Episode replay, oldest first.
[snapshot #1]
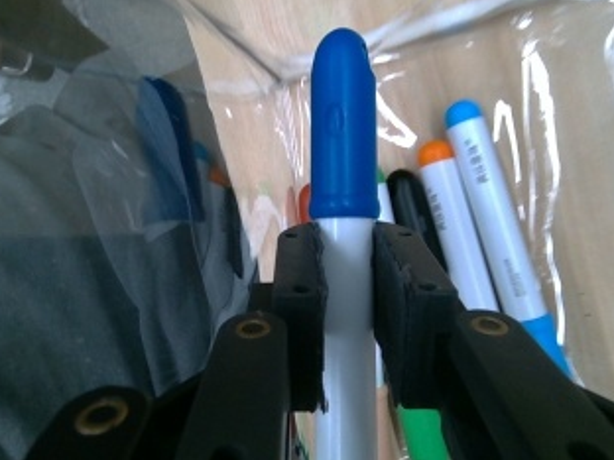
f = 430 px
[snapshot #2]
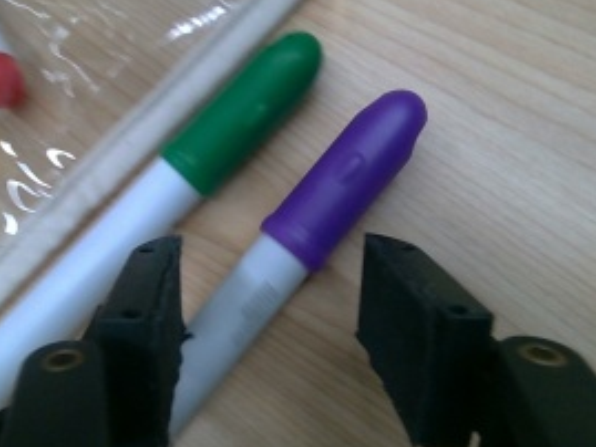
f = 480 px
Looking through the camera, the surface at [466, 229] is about 12 centimeters away.
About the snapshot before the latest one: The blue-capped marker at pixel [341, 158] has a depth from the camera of 9 centimeters.
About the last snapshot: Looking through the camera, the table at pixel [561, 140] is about 13 centimeters away.
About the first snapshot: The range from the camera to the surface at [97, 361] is 24 centimeters.
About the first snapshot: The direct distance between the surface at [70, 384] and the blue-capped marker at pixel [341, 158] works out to 22 centimeters.
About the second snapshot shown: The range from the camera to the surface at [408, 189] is 13 centimeters.
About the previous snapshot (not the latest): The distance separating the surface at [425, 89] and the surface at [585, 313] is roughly 11 centimeters.
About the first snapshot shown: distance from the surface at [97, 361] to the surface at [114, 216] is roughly 8 centimeters
